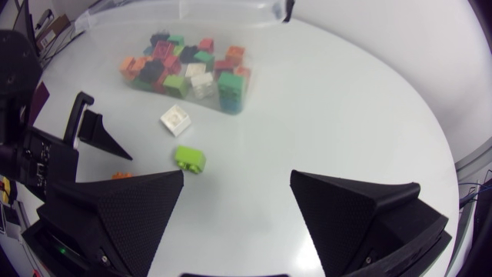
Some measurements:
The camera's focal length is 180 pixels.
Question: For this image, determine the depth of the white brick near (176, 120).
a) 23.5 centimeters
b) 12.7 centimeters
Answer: a

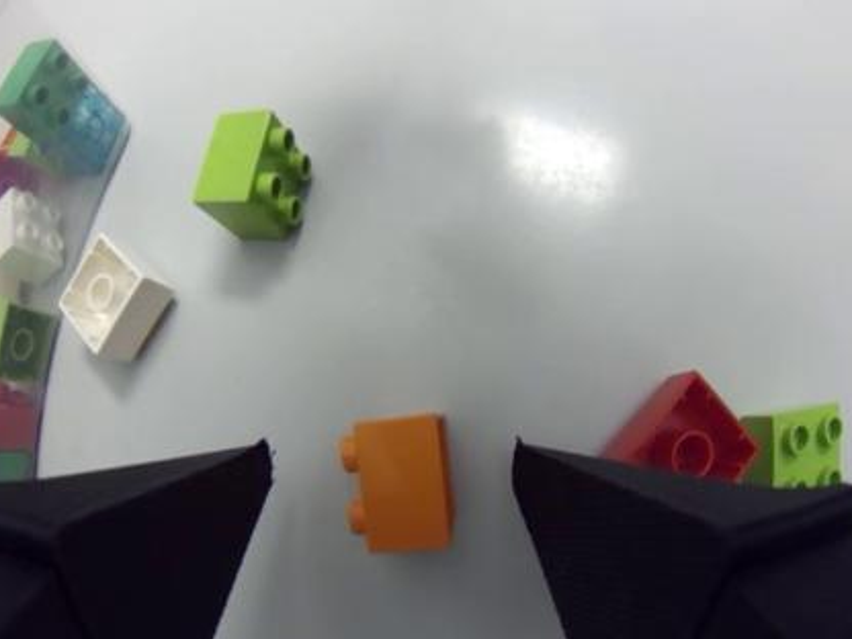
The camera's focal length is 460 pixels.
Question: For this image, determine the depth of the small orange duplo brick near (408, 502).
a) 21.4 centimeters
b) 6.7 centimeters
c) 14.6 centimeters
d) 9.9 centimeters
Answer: d

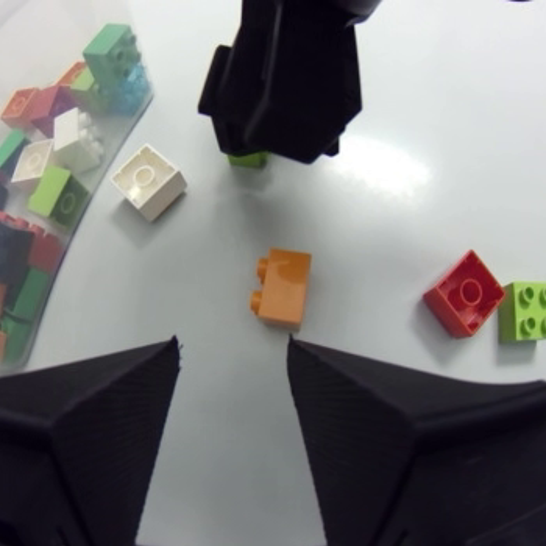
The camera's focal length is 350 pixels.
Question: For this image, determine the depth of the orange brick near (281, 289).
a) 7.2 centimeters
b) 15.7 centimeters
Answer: b

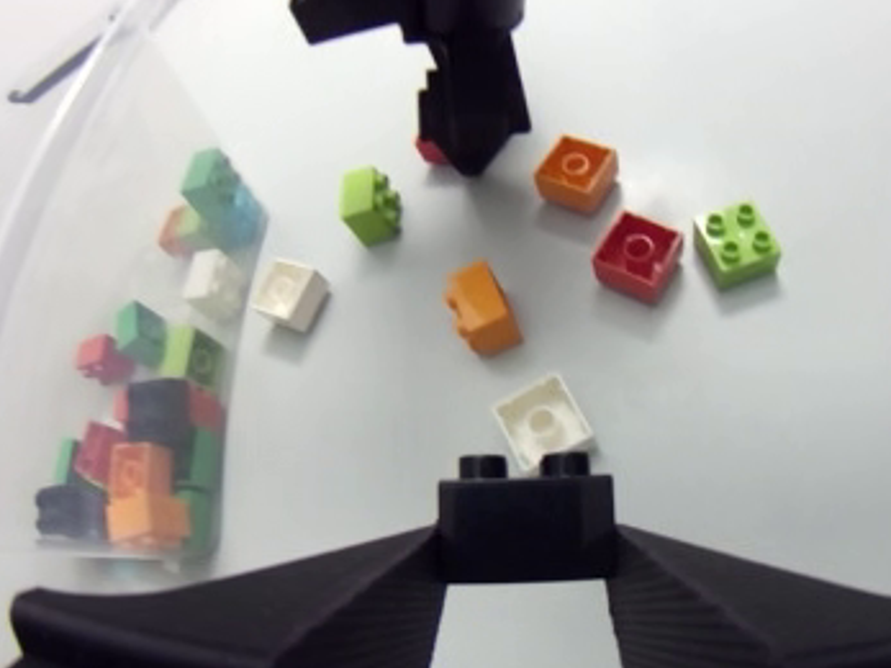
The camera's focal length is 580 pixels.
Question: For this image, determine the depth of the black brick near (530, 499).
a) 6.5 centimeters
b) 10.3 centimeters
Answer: b

